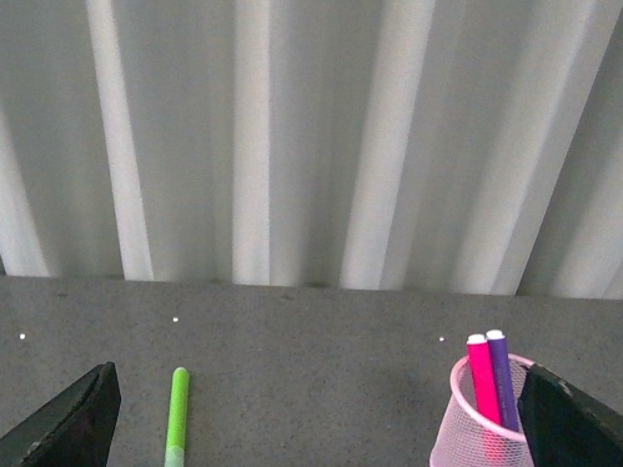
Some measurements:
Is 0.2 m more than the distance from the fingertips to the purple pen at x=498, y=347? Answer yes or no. No.
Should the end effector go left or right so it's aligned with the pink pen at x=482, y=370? Looks like right.
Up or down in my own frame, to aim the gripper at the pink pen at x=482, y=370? In the tool frame, the vertical direction toward the pink pen at x=482, y=370 is down.
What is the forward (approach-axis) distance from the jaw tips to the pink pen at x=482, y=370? 198 mm from the fingertips.
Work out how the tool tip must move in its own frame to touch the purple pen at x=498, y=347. You'd move 157 mm right, 152 mm down and 209 mm forward.
